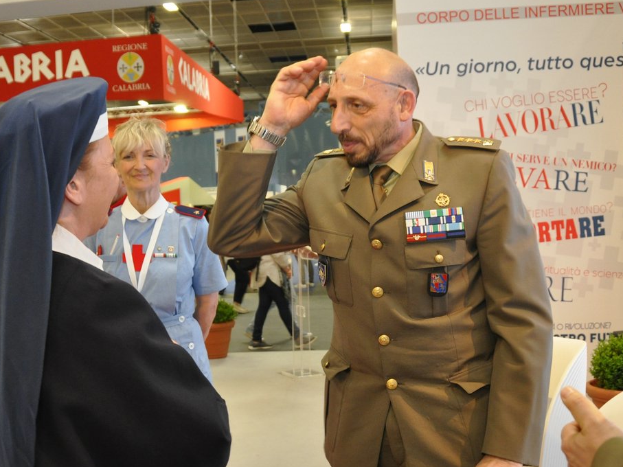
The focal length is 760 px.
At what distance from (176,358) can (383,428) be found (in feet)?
2.54

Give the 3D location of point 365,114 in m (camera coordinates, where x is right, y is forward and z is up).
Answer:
(0.13, 1.89, 0.29)

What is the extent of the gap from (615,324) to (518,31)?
2099 millimetres

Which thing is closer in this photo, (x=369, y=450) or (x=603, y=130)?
(x=369, y=450)

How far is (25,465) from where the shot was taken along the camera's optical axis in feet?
3.63

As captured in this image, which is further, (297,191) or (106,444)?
(297,191)

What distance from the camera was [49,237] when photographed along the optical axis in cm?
116

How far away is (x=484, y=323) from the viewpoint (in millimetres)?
1862

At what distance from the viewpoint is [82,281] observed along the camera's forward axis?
120cm

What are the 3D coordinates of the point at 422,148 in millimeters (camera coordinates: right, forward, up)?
(279, 1968, 213)

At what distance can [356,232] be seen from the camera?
1.95 metres

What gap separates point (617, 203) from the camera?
208 inches

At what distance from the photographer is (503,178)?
73.6 inches

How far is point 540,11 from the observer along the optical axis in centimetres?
543

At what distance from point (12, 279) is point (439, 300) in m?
1.06

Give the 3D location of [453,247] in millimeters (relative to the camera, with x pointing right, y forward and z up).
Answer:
(337, 1839, -36)

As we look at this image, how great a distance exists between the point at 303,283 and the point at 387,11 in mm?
8387

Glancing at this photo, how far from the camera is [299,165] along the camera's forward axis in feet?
40.6

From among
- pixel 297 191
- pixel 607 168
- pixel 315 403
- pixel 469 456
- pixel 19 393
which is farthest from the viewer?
pixel 315 403

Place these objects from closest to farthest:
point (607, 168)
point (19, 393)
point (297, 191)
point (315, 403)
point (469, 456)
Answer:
point (19, 393), point (469, 456), point (297, 191), point (607, 168), point (315, 403)

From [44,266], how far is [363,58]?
1054 millimetres

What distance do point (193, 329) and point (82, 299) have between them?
190 centimetres

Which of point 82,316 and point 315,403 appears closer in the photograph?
point 82,316
